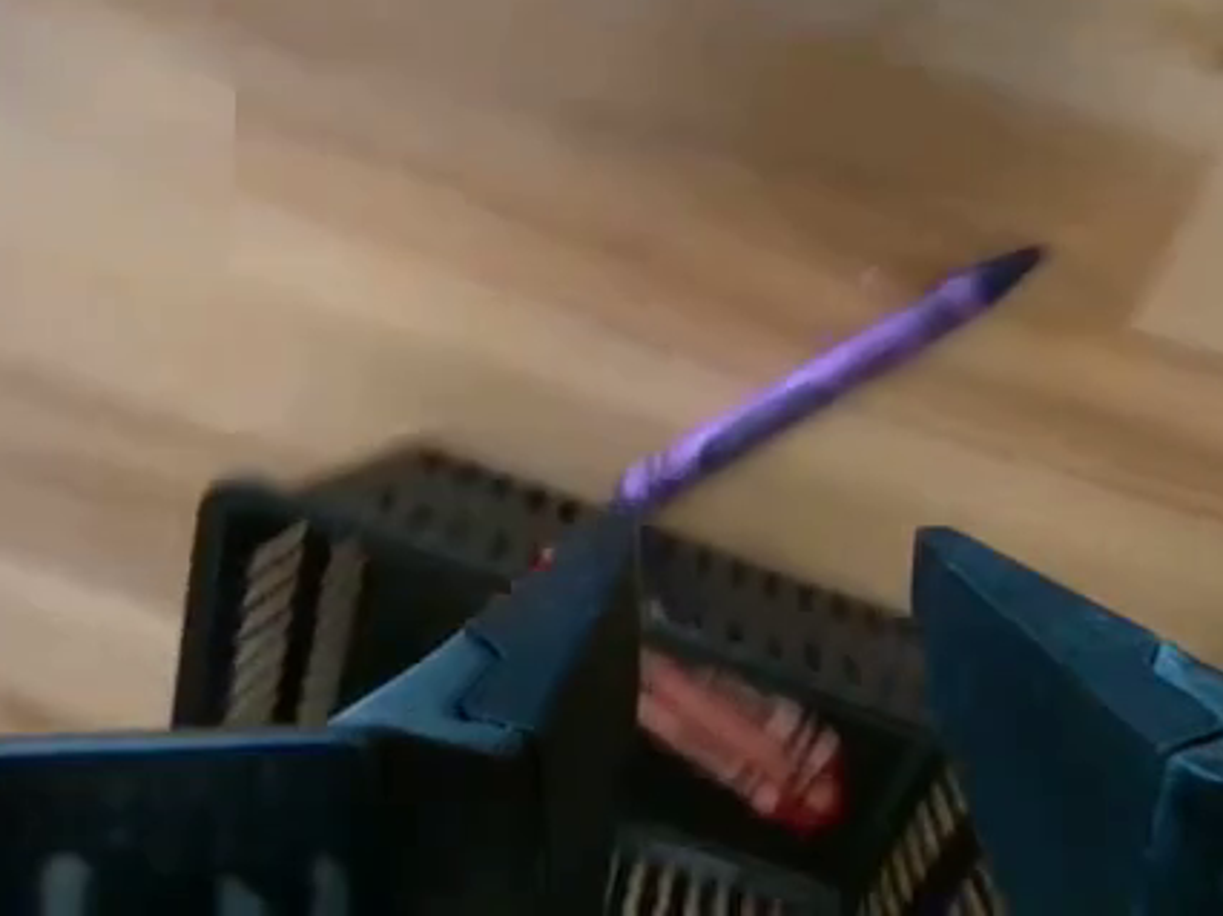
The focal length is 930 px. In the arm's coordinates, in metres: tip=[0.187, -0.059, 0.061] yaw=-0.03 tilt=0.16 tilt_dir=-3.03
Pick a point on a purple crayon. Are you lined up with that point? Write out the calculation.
Purple crayon: pixel (971, 288)
Where the gripper would land: (829, 354)
Offset right in the picture: about 0.025 m
Offset up in the picture: about 0.013 m
Picture right, in the arm's axes = (cos(yaw), sin(yaw)) = (cos(-0.03), sin(-0.03)) = (1.000, -0.030)
Picture up, in the arm's axes = (-sin(yaw), cos(yaw)) = (0.030, 1.000)
Move = offset right * picture right + offset up * picture up = 0.025 * (1.000, -0.030) + 0.013 * (0.030, 1.000) = (0.025, 0.012) m
Goal = tip + move = (0.187, -0.059) + (0.025, 0.012) = (0.212, -0.047) m
Distance to move = sqrt(0.025^2 + 0.012^2) = 0.028 m
Lined up (within 0.02 m)? 0.028 >= 0.02, so no
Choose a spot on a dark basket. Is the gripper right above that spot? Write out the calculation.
Dark basket: pixel (443, 518)
Where the gripper would land: (829, 354)
Offset right in the picture: about -0.061 m
Offset up in the picture: about -0.019 m
Picture right, in the arm's axes = (cos(yaw), sin(yaw)) = (cos(-0.03), sin(-0.03)) = (1.000, -0.030)
Picture up, in the arm's axes = (-sin(yaw), cos(yaw)) = (0.030, 1.000)
Move = offset right * picture right + offset up * picture up = -0.061 * (1.000, -0.030) + (-0.019) * (0.030, 1.000) = (-0.062, -0.017) m
Goal = tip + move = (0.187, -0.059) + (-0.062, -0.017) = (0.125, -0.076) m
Distance to move = sqrt((-0.062)^2 + (-0.017)^2) = 0.064 m
Lined up (within 0.02 m)? 0.064 >= 0.02, so no
